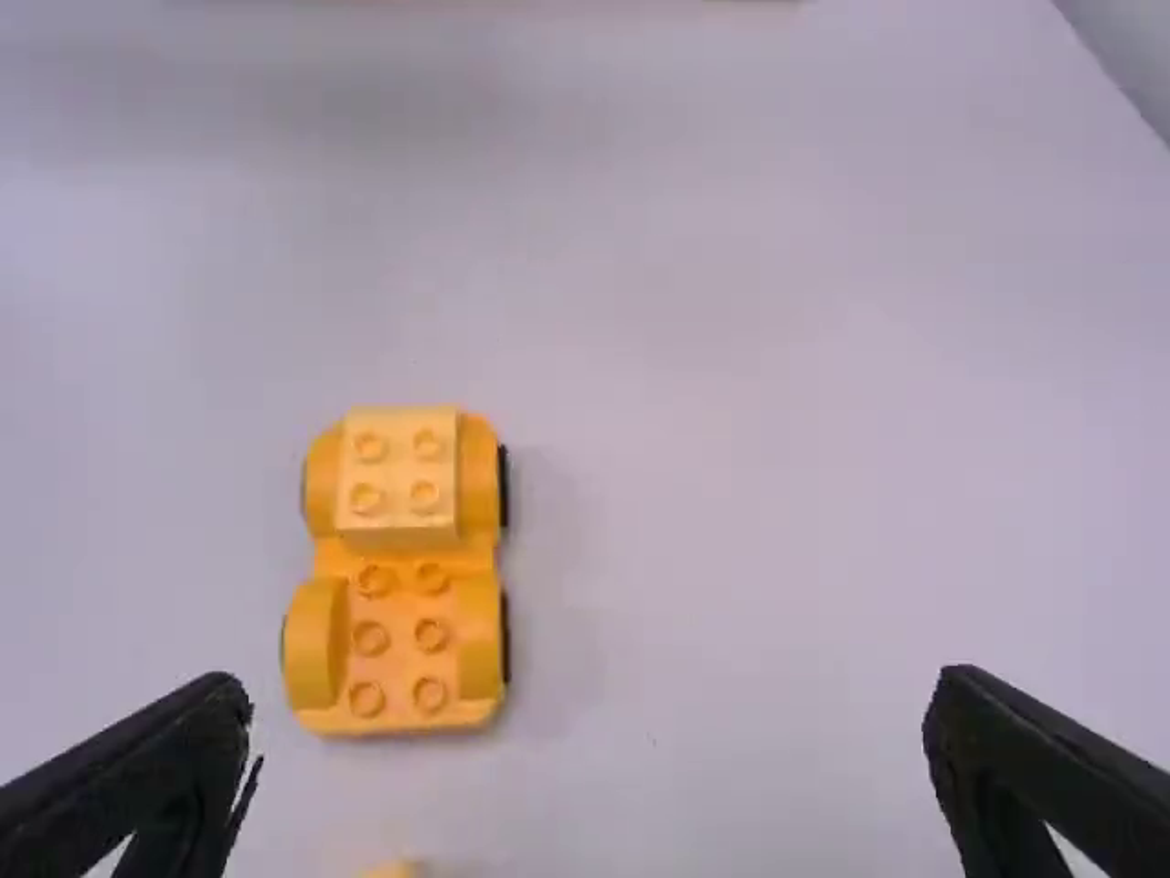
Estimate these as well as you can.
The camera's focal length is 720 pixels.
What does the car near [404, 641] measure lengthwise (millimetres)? About 88 mm.
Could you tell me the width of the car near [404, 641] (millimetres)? About 53 mm.
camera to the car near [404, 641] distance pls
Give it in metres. About 0.193 m.
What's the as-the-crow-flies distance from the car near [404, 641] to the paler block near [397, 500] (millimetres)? About 38 mm.
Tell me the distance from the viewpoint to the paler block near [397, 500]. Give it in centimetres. About 19.4 cm.
